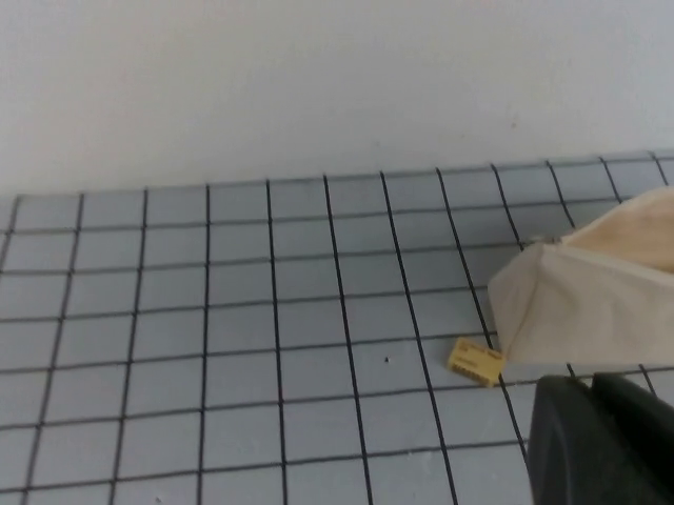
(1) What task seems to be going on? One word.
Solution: Tidying
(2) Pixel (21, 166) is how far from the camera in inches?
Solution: 20.3 inches
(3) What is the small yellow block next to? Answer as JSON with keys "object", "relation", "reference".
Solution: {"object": "small yellow block", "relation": "next to", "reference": "beige cloth item"}
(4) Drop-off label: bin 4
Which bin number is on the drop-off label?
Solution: The drop-off label says bin 4.
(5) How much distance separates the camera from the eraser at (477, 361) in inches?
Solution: 17.3 inches
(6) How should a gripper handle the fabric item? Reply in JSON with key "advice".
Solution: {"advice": "Pinch a fold or edge of the cloth gently and lift slowly so it doesn't snag."}
